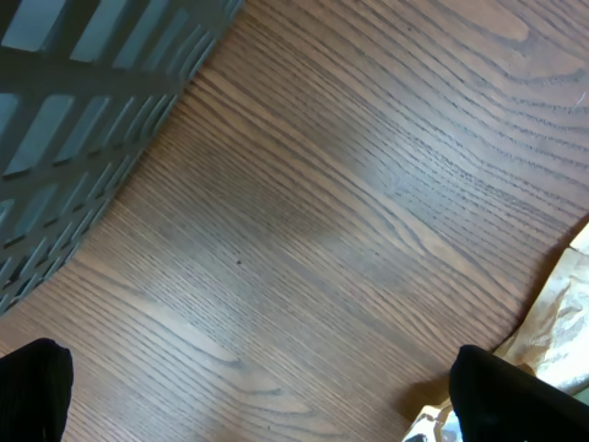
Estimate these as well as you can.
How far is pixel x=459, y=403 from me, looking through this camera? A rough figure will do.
approximately 0.10m

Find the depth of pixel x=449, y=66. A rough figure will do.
approximately 0.25m

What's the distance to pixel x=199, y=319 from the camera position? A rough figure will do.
approximately 0.30m

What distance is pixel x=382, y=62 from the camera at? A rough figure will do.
approximately 0.25m

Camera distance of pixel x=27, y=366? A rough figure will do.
approximately 0.08m

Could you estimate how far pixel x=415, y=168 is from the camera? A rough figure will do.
approximately 0.26m

